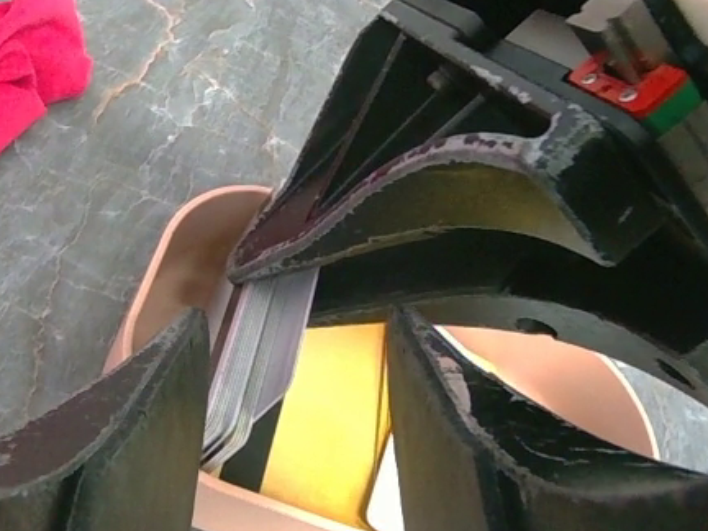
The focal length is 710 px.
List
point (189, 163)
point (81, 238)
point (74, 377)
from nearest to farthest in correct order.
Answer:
point (74, 377) → point (81, 238) → point (189, 163)

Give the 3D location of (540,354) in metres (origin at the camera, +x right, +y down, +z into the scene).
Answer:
(0.071, 0.034, 0.281)

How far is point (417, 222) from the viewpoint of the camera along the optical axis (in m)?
0.139

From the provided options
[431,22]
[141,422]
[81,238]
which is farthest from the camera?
[81,238]

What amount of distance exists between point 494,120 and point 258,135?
197 millimetres

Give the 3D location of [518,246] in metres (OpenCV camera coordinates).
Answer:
(0.034, -0.004, 0.150)

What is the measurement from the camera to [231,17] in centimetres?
33.8

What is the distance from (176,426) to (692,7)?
0.294 feet

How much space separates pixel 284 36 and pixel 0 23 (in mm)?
157

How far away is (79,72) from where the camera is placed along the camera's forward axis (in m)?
0.258

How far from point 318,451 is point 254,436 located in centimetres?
2.2

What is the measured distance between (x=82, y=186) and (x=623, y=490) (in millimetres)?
237

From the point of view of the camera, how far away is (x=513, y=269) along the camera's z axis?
14.8 cm

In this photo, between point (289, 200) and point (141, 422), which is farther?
point (289, 200)

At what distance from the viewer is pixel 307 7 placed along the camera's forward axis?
375 mm

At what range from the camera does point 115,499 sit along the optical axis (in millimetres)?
72

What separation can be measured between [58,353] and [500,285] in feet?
0.456

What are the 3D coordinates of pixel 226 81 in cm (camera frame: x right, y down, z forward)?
(-5.8, -8.3, 31.3)

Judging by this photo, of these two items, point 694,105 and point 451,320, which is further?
point 451,320

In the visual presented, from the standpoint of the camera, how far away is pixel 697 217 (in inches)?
3.86

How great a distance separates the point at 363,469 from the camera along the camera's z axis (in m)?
0.228

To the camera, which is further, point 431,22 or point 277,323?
point 277,323

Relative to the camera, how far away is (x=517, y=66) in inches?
4.64
